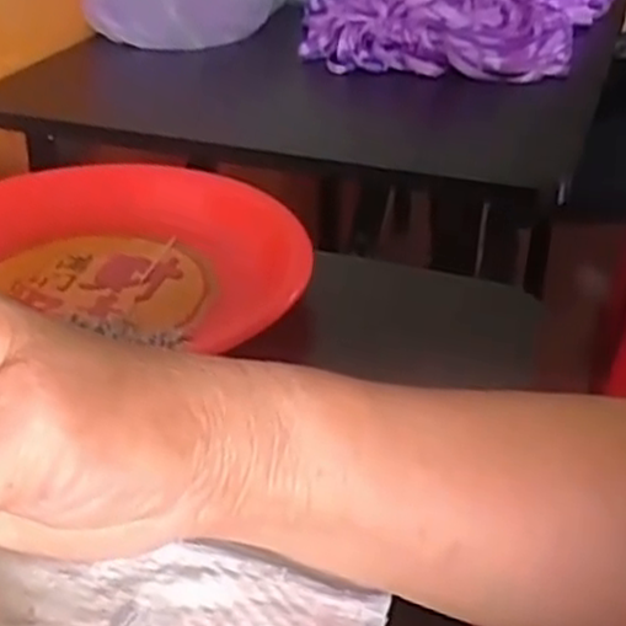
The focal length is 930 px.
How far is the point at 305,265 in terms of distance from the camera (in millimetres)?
477

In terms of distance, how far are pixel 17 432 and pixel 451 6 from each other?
27.83 inches

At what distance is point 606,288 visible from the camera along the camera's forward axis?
4.846 feet

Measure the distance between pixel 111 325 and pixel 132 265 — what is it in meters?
0.064

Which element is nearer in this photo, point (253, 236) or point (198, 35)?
point (253, 236)

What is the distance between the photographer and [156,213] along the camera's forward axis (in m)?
0.569

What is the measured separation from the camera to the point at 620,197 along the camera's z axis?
4.341 ft

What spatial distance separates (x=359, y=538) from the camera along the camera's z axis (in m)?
0.285

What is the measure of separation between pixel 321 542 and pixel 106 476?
0.091 metres

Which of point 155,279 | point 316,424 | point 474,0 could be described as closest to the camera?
point 316,424

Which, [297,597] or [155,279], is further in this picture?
[155,279]

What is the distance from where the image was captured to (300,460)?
0.266 m

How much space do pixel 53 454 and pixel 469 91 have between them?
670mm

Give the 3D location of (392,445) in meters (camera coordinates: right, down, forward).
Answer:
(0.024, 0.040, 0.282)

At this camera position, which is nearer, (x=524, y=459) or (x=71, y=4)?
(x=524, y=459)

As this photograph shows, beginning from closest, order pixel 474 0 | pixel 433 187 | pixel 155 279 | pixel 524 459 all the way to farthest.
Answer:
pixel 524 459 < pixel 155 279 < pixel 433 187 < pixel 474 0

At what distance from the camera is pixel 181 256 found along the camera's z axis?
52.8 cm

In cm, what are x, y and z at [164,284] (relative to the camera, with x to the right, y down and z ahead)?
(-8.1, -1.5, 50.0)

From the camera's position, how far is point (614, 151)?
1297 millimetres

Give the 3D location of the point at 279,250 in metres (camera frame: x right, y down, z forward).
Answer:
(-0.018, -0.033, 0.492)

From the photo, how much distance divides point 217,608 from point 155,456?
4.20 inches

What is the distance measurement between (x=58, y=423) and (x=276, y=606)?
0.138 meters

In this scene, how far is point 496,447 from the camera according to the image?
29.6cm
